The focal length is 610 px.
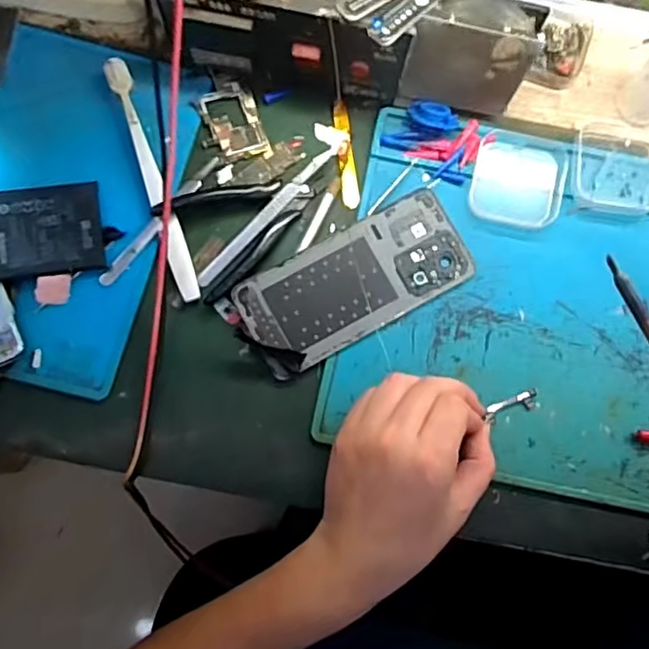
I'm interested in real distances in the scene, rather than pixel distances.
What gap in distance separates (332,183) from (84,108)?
18.7cm

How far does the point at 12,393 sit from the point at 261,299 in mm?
172

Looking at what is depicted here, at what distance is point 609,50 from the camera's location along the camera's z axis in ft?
1.525

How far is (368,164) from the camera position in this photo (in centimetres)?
44.0

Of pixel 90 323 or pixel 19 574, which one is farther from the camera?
pixel 19 574

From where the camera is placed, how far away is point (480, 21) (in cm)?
37.3

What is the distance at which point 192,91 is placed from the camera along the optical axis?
44.6cm

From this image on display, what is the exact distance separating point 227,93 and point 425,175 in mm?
156

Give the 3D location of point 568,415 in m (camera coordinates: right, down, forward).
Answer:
(0.162, 0.060, 0.406)

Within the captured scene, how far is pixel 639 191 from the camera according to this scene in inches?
17.17

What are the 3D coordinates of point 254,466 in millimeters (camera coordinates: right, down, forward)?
(-45, 91, 392)

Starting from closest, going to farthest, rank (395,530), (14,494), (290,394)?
(395,530) < (290,394) < (14,494)

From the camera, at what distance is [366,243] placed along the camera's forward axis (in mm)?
419

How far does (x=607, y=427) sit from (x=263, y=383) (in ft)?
0.750

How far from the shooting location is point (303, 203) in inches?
16.96

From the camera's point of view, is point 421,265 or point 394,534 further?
point 421,265

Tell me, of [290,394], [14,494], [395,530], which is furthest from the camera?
[14,494]

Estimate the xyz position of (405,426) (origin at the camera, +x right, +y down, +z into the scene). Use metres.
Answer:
(0.047, 0.059, 0.352)

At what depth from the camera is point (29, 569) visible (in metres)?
1.078

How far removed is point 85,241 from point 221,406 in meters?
0.146

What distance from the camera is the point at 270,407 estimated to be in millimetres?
400

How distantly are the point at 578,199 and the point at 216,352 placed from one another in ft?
0.901
